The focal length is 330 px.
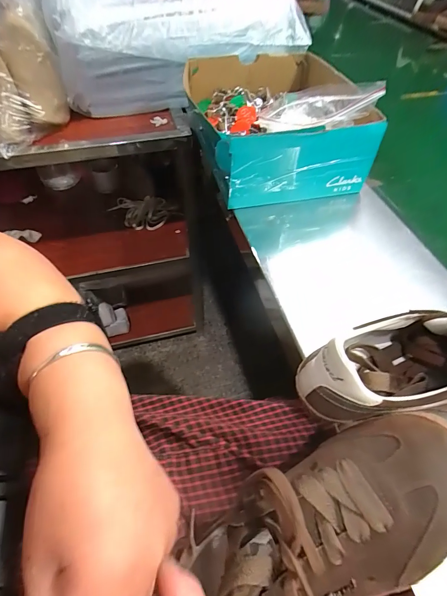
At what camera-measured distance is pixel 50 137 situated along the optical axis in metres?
0.609

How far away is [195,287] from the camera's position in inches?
50.89

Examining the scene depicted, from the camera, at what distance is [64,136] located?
0.627m

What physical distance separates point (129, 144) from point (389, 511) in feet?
2.106

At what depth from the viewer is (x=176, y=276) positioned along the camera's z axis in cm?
123.5

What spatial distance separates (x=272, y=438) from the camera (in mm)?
320

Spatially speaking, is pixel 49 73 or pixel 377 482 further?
pixel 49 73

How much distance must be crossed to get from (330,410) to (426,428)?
0.229ft

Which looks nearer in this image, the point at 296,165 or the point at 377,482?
the point at 377,482

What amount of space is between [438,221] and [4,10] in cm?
78.8

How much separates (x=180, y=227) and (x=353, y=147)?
1.871 ft

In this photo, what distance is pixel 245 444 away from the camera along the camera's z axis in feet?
1.040

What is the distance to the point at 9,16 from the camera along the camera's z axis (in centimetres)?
51.2

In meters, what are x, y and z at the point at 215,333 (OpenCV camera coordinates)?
(-0.028, 0.131, 1.195)

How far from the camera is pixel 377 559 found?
8.36 inches

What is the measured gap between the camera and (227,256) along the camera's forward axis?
1183mm

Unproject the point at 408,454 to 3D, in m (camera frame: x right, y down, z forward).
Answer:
(0.125, 0.107, 0.221)

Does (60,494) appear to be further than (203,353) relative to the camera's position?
No

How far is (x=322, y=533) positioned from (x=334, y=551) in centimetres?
1.2

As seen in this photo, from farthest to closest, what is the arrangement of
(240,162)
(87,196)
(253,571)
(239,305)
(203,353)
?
(239,305) > (203,353) > (87,196) > (240,162) > (253,571)

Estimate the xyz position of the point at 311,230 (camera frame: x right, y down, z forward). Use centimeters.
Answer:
(15.0, -11.6, 55.5)

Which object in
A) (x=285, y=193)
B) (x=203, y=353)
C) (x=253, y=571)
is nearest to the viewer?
(x=253, y=571)

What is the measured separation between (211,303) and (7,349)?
1.080 meters
